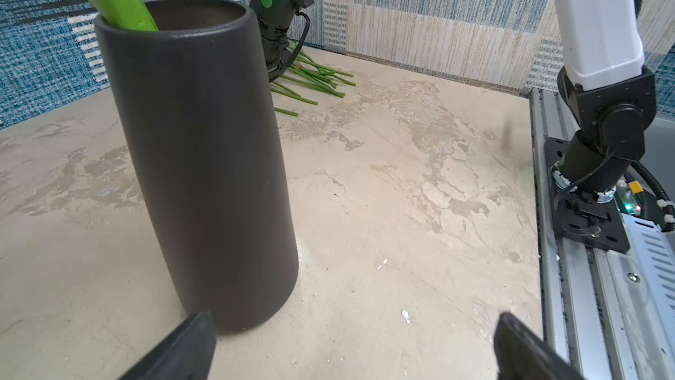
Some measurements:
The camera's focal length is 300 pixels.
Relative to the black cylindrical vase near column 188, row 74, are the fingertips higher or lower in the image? lower
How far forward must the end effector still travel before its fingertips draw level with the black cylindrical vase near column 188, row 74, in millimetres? 73 millimetres
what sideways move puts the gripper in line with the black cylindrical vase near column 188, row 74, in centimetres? left by 7.0 centimetres
